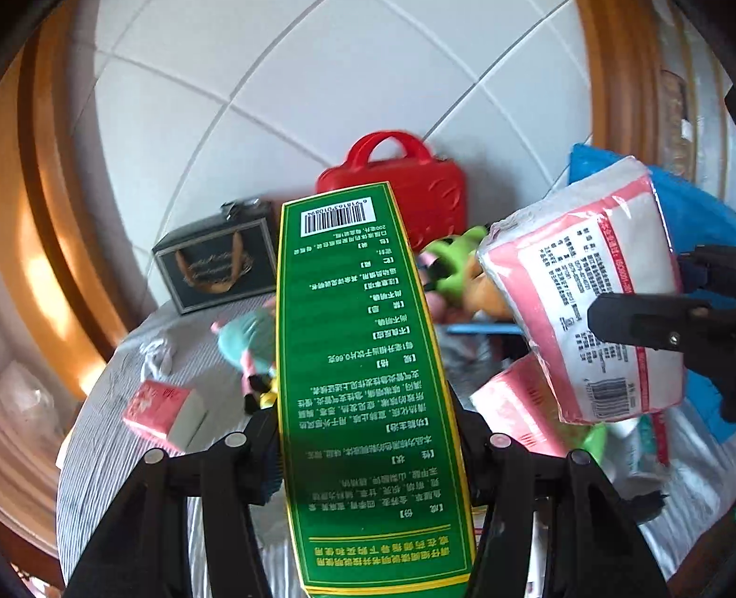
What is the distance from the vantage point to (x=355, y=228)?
10.9 cm

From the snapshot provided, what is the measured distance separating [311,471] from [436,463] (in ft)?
0.120

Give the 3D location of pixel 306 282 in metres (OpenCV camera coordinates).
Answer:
(-0.022, -0.006, 0.101)

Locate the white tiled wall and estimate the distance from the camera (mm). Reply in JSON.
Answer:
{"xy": [272, 86], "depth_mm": 462}

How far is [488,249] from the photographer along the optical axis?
9.4cm

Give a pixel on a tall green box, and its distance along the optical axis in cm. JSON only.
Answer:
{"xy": [367, 368], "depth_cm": 8.6}

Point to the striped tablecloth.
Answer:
(102, 453)

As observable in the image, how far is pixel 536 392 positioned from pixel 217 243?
0.565 m

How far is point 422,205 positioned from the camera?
50.5cm

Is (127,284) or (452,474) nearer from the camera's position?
(452,474)

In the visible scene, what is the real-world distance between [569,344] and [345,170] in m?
0.470

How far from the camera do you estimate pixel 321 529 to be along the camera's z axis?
6.4cm

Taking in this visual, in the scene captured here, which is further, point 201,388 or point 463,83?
point 463,83

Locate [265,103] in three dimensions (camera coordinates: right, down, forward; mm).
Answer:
(-213, -416, 481)

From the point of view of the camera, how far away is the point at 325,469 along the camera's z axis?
73mm

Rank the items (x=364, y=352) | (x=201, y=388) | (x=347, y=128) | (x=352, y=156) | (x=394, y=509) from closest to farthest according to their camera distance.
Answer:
(x=394, y=509), (x=364, y=352), (x=201, y=388), (x=352, y=156), (x=347, y=128)

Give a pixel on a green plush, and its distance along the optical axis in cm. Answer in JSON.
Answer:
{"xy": [447, 259], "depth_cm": 41.2}

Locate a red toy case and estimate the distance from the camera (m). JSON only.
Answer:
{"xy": [404, 190], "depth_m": 0.485}

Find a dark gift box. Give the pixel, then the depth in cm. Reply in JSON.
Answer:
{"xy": [215, 259], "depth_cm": 52.1}

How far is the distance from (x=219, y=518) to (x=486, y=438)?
76 millimetres

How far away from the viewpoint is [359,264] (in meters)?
0.101

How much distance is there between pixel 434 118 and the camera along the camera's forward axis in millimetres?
573

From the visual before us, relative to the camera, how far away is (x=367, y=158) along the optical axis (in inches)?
18.73
